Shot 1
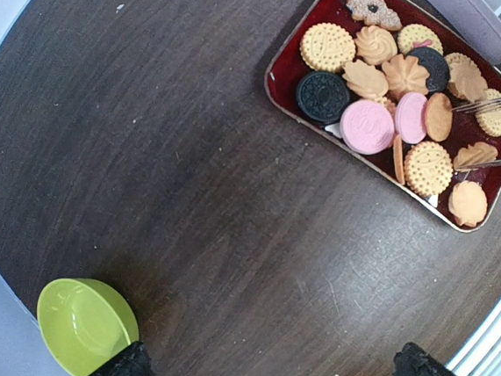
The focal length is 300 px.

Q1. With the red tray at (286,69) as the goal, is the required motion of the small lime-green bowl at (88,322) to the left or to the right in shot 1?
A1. right

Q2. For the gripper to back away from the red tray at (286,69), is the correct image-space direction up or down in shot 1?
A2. down

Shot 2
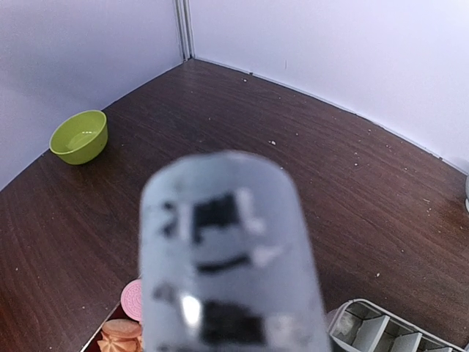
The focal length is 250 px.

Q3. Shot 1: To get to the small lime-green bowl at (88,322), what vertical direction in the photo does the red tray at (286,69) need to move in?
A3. down

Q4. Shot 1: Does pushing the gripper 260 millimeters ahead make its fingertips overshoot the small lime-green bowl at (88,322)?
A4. yes

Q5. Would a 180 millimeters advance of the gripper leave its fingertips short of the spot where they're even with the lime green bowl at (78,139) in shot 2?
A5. yes

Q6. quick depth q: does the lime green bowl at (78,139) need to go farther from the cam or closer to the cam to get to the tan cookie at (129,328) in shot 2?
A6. closer

